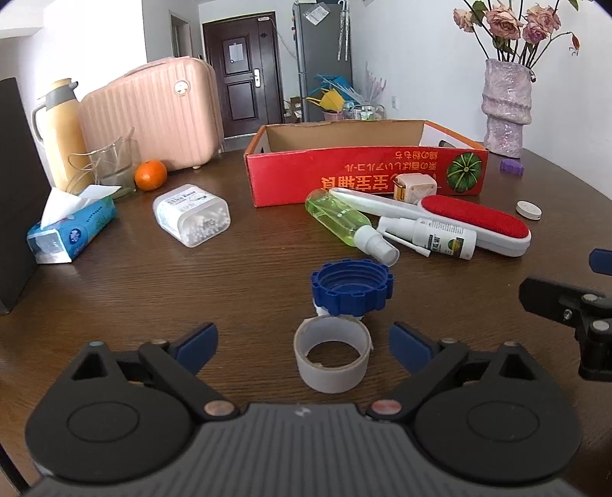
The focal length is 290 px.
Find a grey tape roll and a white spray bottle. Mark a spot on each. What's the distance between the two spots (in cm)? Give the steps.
Grey tape roll: pixel (332, 356), depth ≈ 17.9 cm
White spray bottle: pixel (432, 237), depth ≈ 24.5 cm
Gap in the image plane ≈ 13.0 cm
Depth gap = 24.5 − 17.9 = 6.6 cm
Straight-line distance = √(gap in the image plane² + depth gap²) = √(13.0² + 6.6²) = 14.6 cm
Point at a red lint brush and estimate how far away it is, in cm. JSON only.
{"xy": [471, 220], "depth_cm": 24.9}
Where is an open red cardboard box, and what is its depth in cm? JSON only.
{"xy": [363, 172], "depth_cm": 33.9}
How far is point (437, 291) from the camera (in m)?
0.22
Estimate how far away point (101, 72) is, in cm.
184.2
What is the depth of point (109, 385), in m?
0.06
